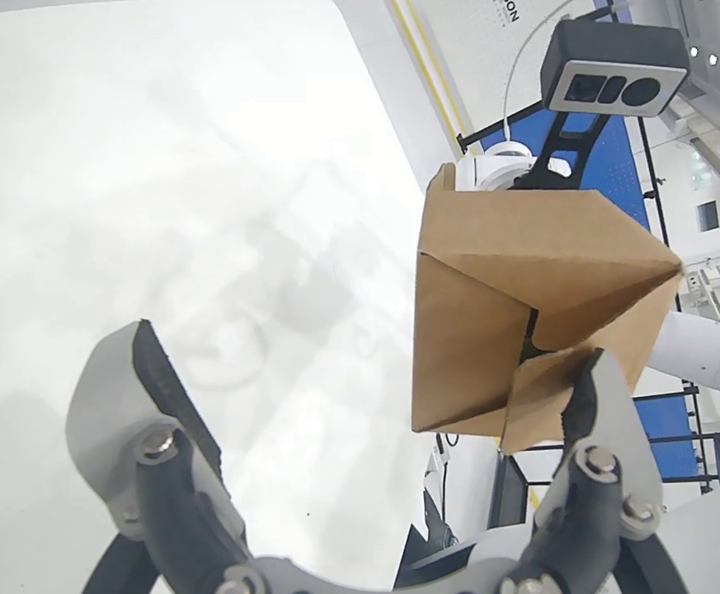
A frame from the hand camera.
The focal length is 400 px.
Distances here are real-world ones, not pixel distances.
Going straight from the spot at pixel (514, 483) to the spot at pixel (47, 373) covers 236.4 cm.
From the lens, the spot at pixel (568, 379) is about 12.4 cm away.
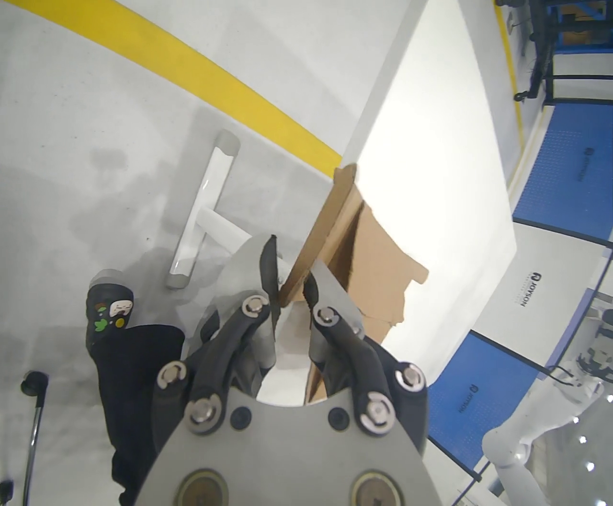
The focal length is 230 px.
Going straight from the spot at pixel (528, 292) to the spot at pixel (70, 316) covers 371.0 cm.
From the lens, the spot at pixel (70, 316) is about 58.7 cm away.
